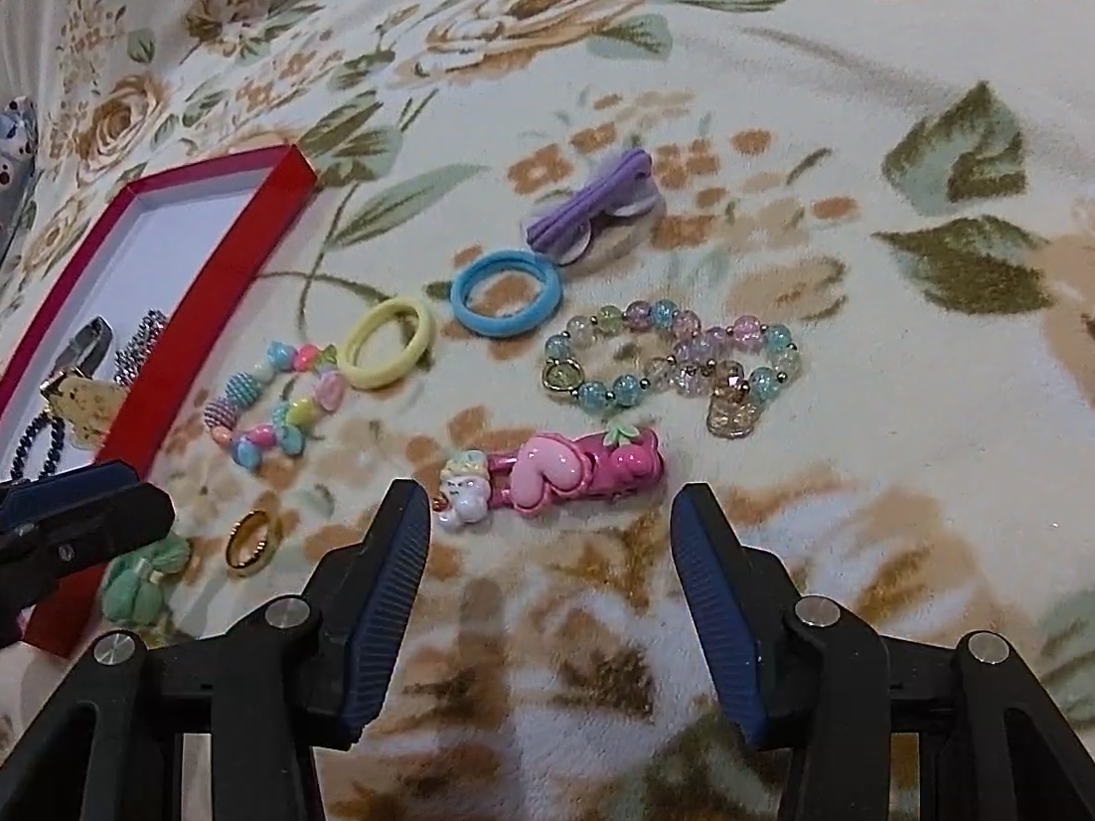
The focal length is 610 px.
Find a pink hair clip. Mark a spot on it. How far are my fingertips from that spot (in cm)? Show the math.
Where the fingertips would meet: pixel (548, 504), depth ≈ 12.9 cm
Pink hair clip: pixel (611, 464), depth ≈ 14.3 cm
Forward = object depth - fingertip depth = 14.3 - 12.9 = 1.4 cm
Right of the fingertips ≈ 1.5 cm
Down from the fingertips ≈ -0.6 cm
Total distance = √(forward² + right² + down²) = √(1.4² + 1.5² + (-0.6)²) = 2.1 cm
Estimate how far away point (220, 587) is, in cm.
17.0
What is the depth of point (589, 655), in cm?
12.0
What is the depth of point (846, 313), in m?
0.151
